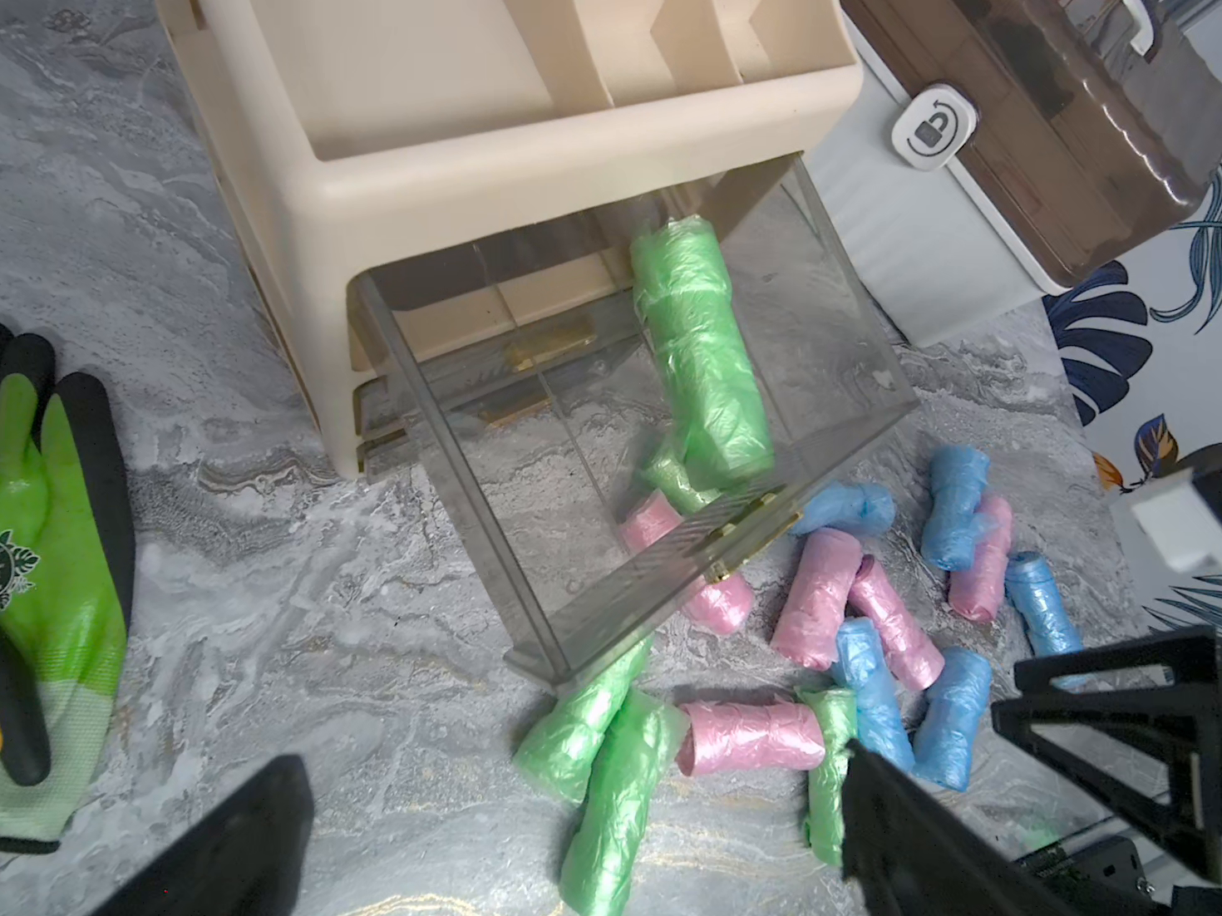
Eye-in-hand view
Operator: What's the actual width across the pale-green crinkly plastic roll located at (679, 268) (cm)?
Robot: 3.5 cm
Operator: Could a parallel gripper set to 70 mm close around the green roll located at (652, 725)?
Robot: yes
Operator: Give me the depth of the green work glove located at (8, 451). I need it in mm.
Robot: 281 mm
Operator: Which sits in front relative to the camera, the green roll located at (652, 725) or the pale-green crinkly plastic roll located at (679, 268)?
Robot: the pale-green crinkly plastic roll
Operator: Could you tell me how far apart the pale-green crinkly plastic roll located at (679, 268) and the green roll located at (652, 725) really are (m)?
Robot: 0.250 m
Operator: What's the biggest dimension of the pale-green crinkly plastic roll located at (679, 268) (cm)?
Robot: 10.5 cm
